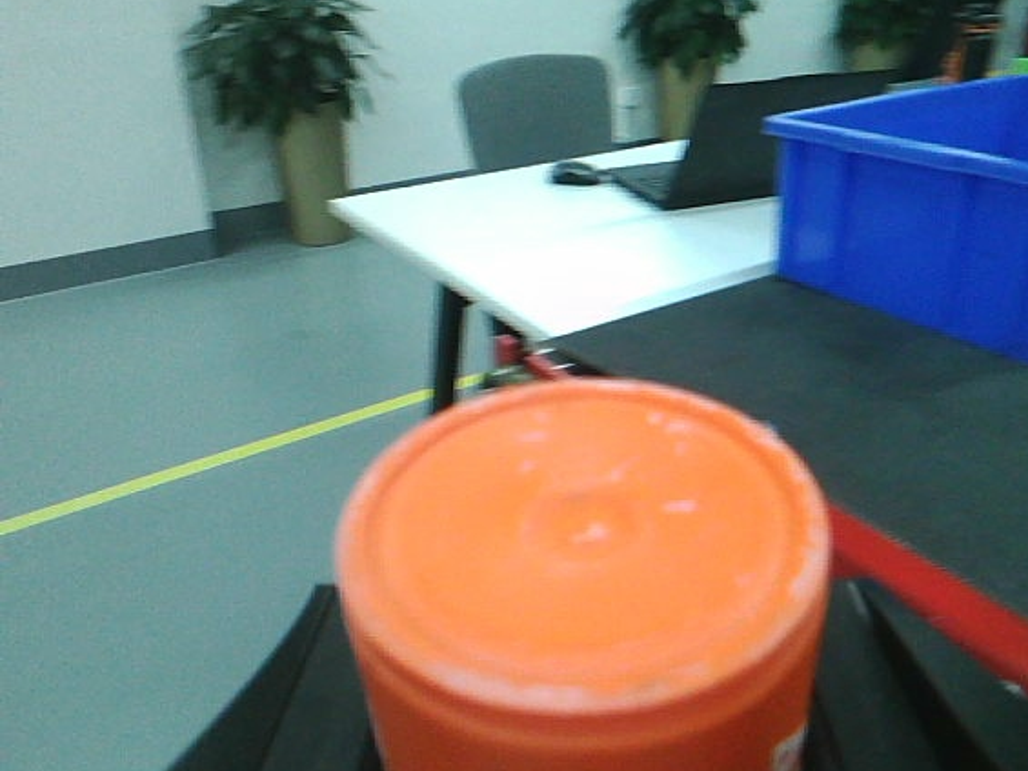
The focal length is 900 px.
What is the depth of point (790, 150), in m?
1.01
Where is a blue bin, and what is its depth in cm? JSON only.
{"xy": [983, 208], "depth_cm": 84.6}
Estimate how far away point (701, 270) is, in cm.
117.6
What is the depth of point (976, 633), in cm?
50.7
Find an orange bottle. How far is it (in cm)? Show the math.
Position in the image: (583, 610)
Edge pixels: (344, 621), (823, 621)
Size in pixels = 823 - 344 = 479 px
Actual size ≈ 4.3 cm
Distance = focal length × actual size / size in pixels = 900 × 4.3 / 479 = 8.1 cm
